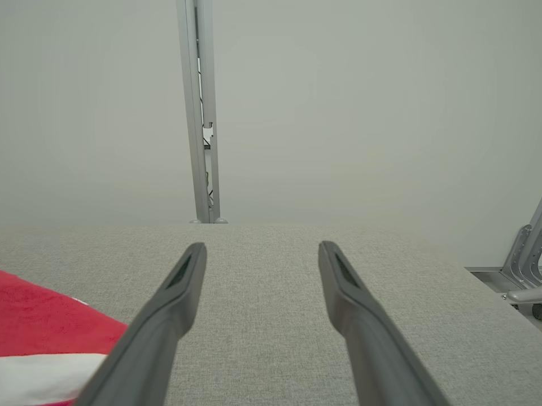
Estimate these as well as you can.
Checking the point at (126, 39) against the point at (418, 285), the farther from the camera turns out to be the point at (126, 39).
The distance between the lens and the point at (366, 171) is 780 millimeters.
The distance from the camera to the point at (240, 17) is 639 millimeters.
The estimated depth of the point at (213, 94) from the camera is 687 millimeters.
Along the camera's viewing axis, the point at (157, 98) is 669 millimeters out.
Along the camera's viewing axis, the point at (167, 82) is 660 millimeters out.
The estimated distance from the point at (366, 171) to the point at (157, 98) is 567 millimeters.
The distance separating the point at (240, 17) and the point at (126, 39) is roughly 259 millimeters.
